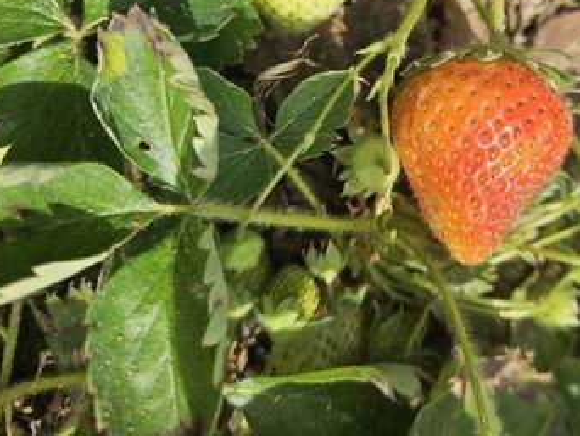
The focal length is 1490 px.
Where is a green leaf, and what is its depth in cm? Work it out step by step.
Pixel: (155, 104)
Opposite edges: (114, 16), (197, 194)
Apparent span = √((197 - 114)² + (194 - 16)²) = 196 px
True span ≈ 3.2 cm
Distance from the camera = focal length × true span / apparent span = 1490 × 3.2 / 196 = 24.3 cm
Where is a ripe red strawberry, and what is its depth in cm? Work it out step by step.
Pixel: (479, 148)
Opposite edges: (457, 258), (494, 60)
Apparent span = √((494 - 457)² + (258 - 60)²) = 201 px
True span ≈ 3.6 cm
Distance from the camera = focal length × true span / apparent span = 1490 × 3.6 / 201 = 26.7 cm
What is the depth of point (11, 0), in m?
0.26
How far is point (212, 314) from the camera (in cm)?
23.1
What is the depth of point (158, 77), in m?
0.24
